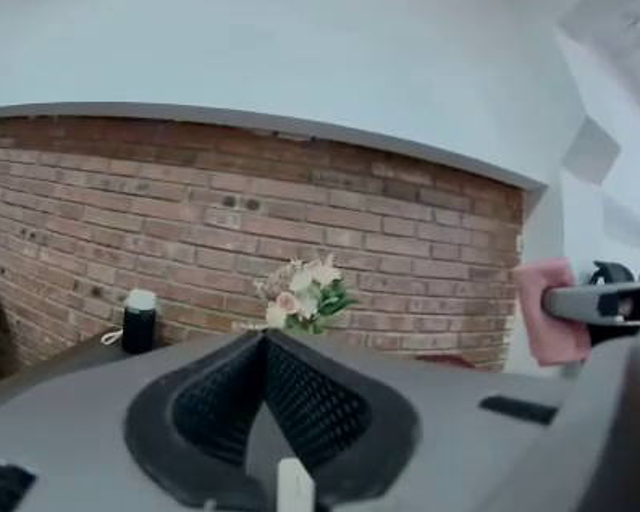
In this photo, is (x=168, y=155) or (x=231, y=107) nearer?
(x=231, y=107)

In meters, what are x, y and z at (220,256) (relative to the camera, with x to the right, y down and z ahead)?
(-0.279, 0.006, 0.658)

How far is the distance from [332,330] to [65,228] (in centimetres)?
92.9

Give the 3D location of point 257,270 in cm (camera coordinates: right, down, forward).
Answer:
(-17.4, 4.5, 68.3)

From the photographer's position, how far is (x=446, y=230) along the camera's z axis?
817 millimetres

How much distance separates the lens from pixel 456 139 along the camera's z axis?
66.0 cm

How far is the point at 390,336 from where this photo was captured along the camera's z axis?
0.782 meters

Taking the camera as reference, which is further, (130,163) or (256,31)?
(130,163)

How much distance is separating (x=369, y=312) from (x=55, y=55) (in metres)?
1.418

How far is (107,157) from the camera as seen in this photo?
0.551 meters

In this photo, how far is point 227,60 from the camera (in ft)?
1.639

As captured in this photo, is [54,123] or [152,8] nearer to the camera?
[152,8]

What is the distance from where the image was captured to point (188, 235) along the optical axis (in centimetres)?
63.3

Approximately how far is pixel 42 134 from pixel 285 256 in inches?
41.30

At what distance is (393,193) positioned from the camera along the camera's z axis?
76.7 centimetres

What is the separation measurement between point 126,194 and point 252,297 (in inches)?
20.03

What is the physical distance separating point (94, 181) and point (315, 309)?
0.784 metres

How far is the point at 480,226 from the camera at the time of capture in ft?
2.795

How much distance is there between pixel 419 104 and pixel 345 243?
1.532 ft

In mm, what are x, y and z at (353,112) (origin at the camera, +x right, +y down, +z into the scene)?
(103, -373, 585)

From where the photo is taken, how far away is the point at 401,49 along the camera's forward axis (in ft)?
2.013
